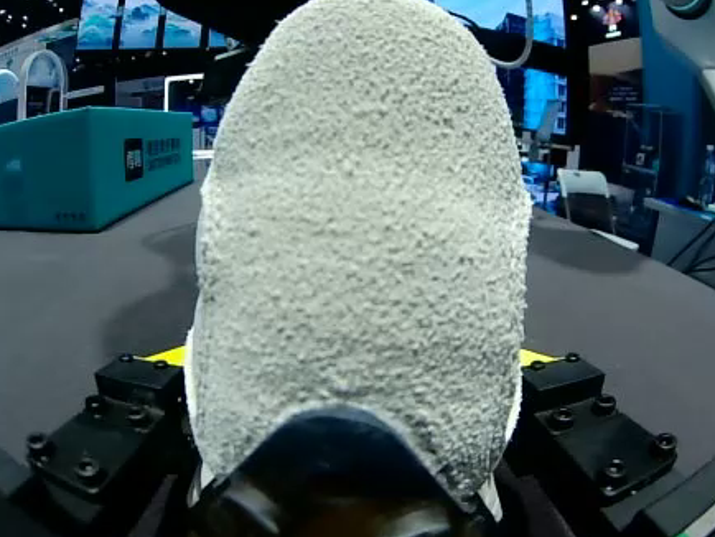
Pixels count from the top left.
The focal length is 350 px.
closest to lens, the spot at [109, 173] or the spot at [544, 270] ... The spot at [544, 270]
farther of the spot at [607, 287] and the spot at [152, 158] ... The spot at [152, 158]
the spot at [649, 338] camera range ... 16 cm
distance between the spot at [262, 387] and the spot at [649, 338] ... 23 cm
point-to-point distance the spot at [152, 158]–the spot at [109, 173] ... 13 cm
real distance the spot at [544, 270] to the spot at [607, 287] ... 6 cm
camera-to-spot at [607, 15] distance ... 233 cm
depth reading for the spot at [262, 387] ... 5 cm
